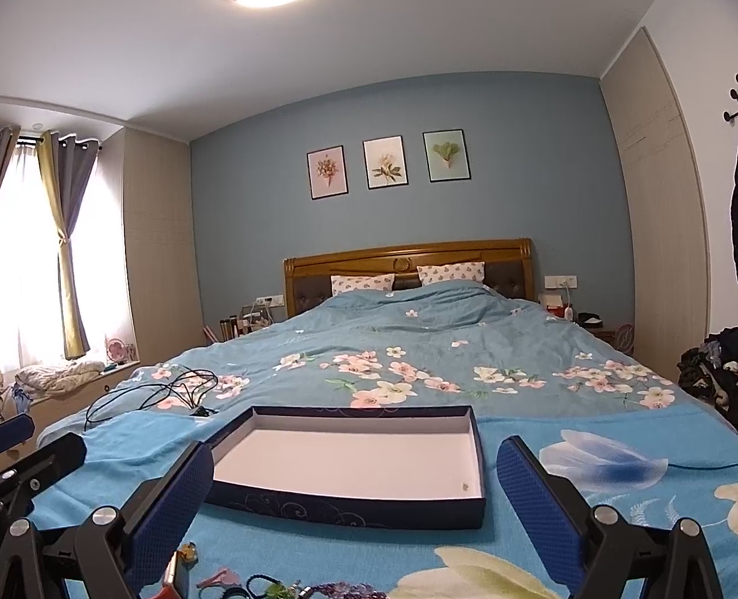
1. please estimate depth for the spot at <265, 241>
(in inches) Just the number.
107.3
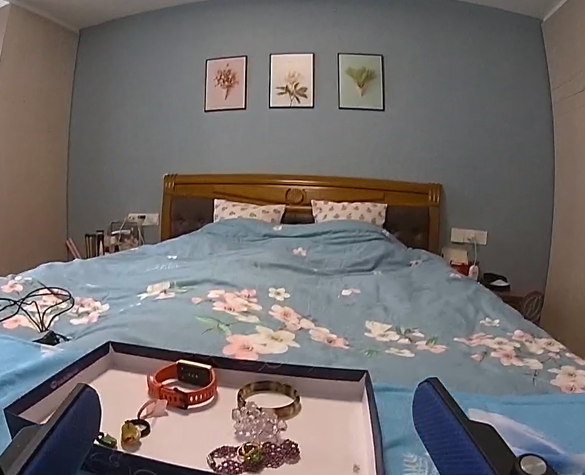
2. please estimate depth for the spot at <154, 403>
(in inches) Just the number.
12.4
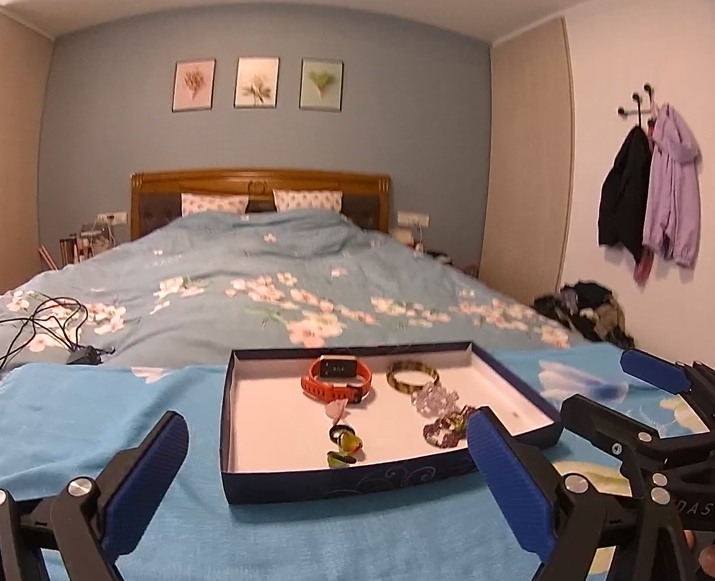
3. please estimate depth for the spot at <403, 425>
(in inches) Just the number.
11.8
